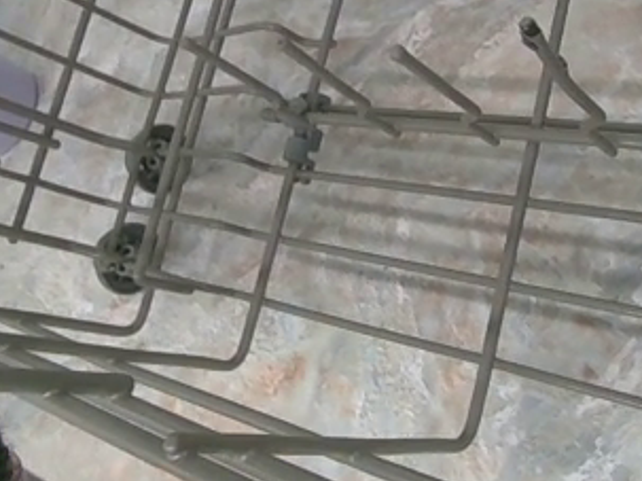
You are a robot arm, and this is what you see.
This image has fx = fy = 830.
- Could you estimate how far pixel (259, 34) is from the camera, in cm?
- ~43.5 cm
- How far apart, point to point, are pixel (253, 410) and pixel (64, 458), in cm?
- ~13.2 cm
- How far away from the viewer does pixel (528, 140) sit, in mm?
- ~305 mm
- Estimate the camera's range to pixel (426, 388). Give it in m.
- ~0.326 m
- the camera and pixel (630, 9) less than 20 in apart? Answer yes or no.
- yes
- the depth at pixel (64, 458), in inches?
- ~17.9 in
